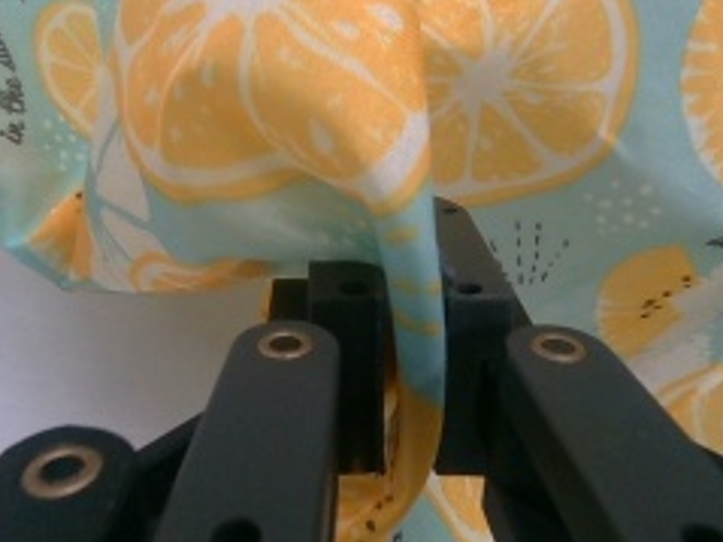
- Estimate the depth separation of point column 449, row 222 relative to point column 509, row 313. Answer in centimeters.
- About 2.2 cm
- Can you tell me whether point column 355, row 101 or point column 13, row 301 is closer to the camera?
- Point column 355, row 101
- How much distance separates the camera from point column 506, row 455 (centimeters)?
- About 7.7 cm
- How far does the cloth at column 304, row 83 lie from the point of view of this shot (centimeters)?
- About 7.9 cm
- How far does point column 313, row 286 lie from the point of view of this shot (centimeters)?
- About 9.1 cm
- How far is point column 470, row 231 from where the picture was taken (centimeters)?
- About 10.6 cm
